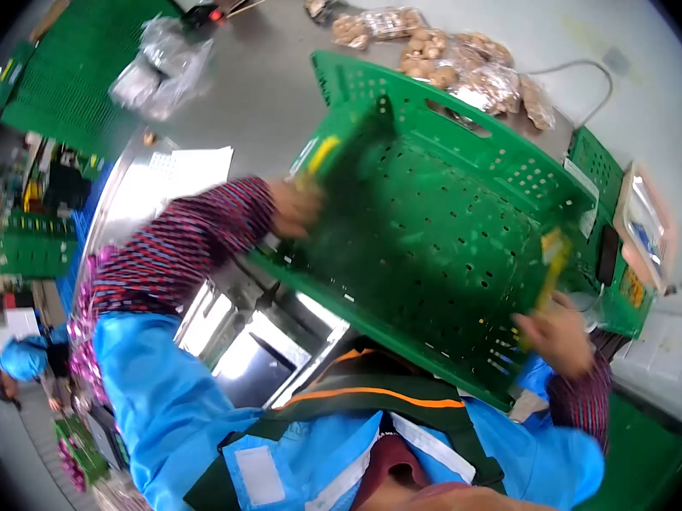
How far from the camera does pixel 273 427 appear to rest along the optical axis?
0.645 feet

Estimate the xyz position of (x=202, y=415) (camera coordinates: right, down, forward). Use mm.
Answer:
(-116, 133, 166)

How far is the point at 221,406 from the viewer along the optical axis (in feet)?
0.706

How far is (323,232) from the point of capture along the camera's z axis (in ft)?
1.886

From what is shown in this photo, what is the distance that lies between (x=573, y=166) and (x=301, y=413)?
829 millimetres

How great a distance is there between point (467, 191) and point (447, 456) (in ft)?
1.773

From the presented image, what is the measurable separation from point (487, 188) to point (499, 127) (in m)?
0.223

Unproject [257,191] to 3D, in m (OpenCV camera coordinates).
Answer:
(-0.109, -0.085, 0.325)

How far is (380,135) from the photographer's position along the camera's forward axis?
576 millimetres

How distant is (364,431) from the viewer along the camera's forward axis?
194mm

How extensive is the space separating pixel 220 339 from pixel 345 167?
0.473 metres

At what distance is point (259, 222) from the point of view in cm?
34.1

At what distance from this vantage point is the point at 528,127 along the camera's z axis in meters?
0.545

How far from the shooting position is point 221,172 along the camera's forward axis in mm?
657

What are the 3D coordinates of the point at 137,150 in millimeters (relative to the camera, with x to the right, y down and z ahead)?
(-860, -453, 792)

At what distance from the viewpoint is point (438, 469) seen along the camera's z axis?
142 millimetres
